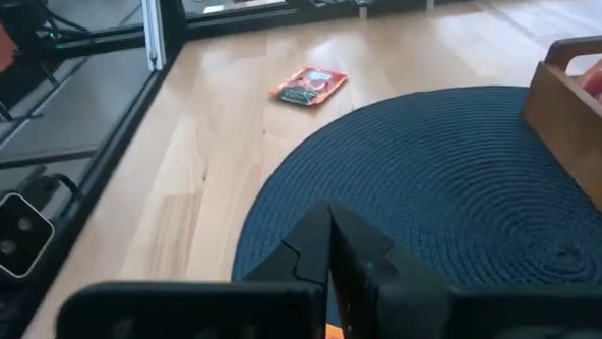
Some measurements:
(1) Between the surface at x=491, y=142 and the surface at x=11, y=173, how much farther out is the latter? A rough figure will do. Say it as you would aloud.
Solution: one hundred forty-one centimetres
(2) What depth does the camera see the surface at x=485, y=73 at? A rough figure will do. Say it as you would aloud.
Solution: thirty-five centimetres
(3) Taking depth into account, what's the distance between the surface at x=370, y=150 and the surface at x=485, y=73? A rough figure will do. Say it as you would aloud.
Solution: eighteen centimetres
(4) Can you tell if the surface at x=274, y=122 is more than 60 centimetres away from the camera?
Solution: no
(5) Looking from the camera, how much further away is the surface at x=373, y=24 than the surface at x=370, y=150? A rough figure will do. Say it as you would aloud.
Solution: twenty-two centimetres
